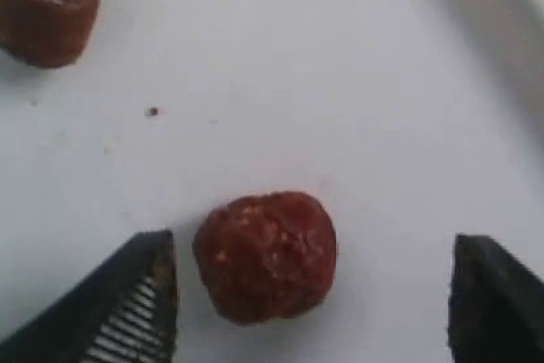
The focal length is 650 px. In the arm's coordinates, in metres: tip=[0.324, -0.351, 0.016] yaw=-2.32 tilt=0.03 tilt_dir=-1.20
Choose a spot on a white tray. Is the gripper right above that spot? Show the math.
White tray: pixel (348, 26)
Going straight down, the gripper lands at: (319, 247)
Offset right in the image ~ 0.006 m
Offset up in the image ~ 0.042 m
Image right, in the arm's axes = (cos(yaw), sin(yaw)) = (cos(-2.32), sin(-2.32)) = (-0.681, -0.732)
Image up, in the arm's axes = (-sin(yaw), cos(yaw)) = (0.732, -0.681)
Move = offset right * image right + offset up * image up = 0.006 * (-0.681, -0.732) + 0.042 * (0.732, -0.681) = (0.027, -0.033) m
Goal = tip + move = (0.324, -0.351) + (0.027, -0.033) = (0.351, -0.384) m
Distance to move = sqrt(0.027**2 + (-0.033)**2) = 0.043 m
Lined up (within 0.02 m)? 0.043 >= 0.02, so no
